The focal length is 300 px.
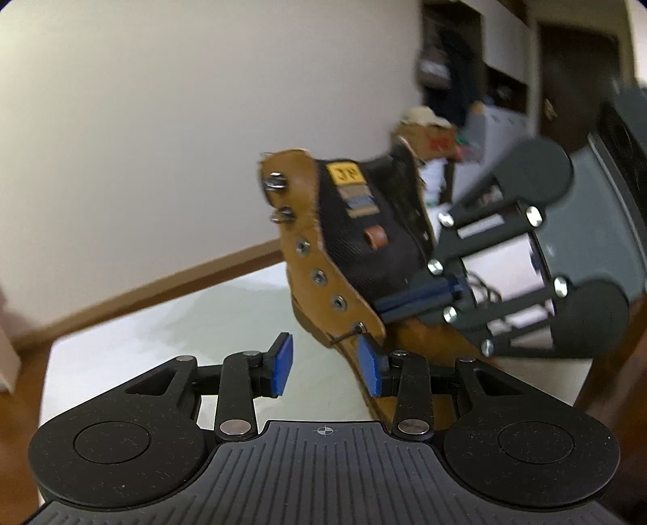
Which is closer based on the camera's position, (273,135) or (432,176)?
(273,135)

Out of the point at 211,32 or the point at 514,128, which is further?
the point at 514,128

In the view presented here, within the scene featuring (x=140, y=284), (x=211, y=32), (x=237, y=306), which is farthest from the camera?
(x=140, y=284)

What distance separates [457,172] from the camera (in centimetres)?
209.9

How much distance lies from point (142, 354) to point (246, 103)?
1.50 meters

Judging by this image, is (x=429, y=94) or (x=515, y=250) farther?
(x=429, y=94)

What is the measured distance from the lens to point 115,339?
0.29 meters

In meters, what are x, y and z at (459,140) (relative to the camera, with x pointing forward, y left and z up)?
(2.125, -1.087, 1.016)

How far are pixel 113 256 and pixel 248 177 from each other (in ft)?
2.91

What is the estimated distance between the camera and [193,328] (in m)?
0.32

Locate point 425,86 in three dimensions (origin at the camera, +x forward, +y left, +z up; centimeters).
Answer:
(197.2, -78.2, 141.3)

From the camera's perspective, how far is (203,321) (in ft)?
1.08

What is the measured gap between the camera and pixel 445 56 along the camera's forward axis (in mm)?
1775

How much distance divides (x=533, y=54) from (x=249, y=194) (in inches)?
129.37

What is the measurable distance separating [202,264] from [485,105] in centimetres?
245.5

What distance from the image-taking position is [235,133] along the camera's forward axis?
145.1 cm

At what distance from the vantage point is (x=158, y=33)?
3.007ft

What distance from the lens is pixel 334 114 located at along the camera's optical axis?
1725 mm

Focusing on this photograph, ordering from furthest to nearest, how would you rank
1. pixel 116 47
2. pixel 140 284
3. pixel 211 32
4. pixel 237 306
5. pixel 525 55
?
pixel 525 55 → pixel 140 284 → pixel 211 32 → pixel 116 47 → pixel 237 306

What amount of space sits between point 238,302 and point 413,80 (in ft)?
7.44

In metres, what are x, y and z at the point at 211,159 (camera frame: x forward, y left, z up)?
(1.445, 0.607, 0.561)

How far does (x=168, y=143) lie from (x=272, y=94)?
24.52 inches

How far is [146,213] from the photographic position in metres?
1.35
